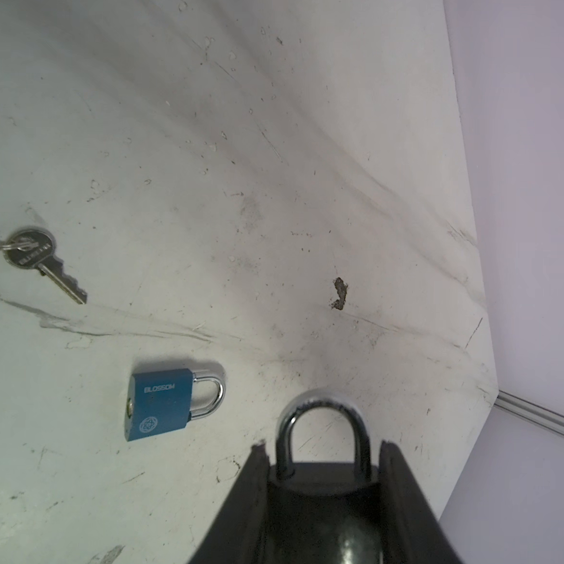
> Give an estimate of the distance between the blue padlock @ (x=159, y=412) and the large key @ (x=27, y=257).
106 millimeters
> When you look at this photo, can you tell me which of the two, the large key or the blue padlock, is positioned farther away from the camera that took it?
the blue padlock
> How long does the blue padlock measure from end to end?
67 millimeters
